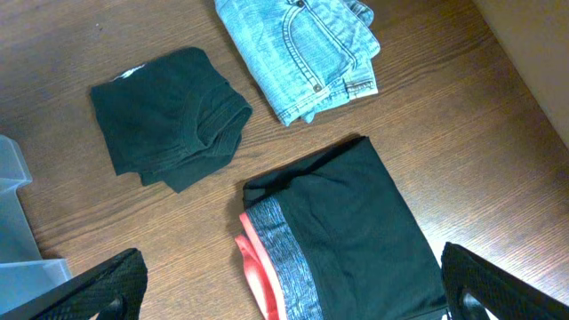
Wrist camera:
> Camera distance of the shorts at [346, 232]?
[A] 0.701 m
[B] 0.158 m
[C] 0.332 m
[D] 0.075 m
[C]
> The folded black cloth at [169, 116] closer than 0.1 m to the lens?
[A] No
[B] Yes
[A]
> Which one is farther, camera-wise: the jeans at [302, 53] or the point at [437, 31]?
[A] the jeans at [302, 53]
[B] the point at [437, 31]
[B]
